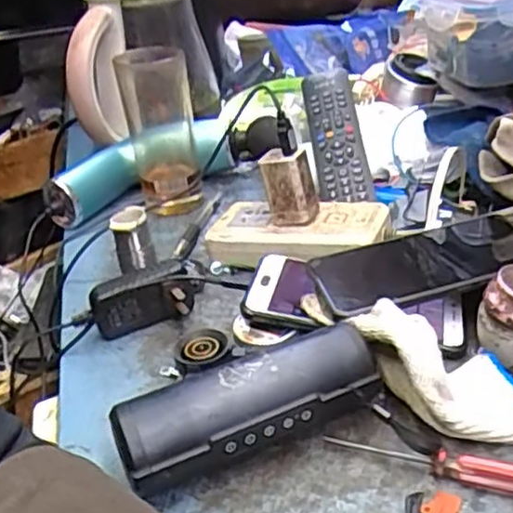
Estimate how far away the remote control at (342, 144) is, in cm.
67.5
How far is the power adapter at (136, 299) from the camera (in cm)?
51.6
